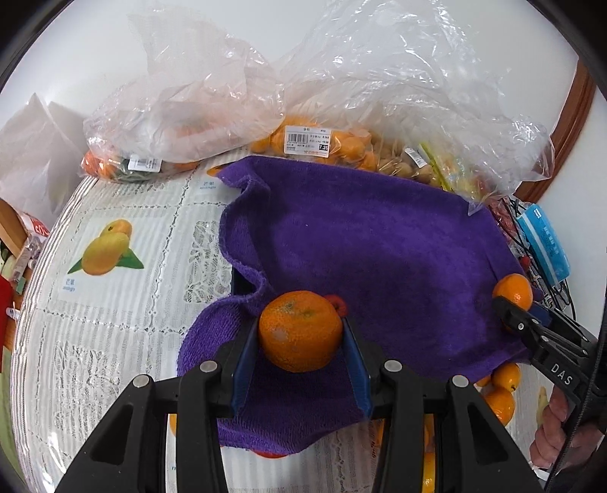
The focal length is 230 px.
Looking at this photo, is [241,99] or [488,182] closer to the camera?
[241,99]

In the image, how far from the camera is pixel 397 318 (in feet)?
0.554

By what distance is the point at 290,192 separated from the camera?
21.2cm

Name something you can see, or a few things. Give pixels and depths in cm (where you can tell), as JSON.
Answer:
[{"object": "small red fruit", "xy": [338, 303]}, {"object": "large orange", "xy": [301, 330], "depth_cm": 10.0}, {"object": "purple towel", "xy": [379, 258], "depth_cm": 20.0}]

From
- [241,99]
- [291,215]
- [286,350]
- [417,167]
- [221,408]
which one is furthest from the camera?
[417,167]

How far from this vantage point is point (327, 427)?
0.093 metres

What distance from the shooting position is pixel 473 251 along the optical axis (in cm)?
24.1

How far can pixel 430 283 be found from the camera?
196 mm

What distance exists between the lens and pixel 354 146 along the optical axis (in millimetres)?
252

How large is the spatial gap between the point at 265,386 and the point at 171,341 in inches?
2.82

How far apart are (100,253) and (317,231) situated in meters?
0.203

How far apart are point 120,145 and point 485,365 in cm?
37.9

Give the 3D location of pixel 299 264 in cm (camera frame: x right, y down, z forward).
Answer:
(0.0, 0.1, 18.1)

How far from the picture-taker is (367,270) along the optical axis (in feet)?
0.621

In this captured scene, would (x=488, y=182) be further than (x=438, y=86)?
Yes

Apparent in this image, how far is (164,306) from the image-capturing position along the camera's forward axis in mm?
145

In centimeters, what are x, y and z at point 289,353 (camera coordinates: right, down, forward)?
(-0.5, 4.0, 9.9)

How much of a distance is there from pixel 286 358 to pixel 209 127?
187 mm
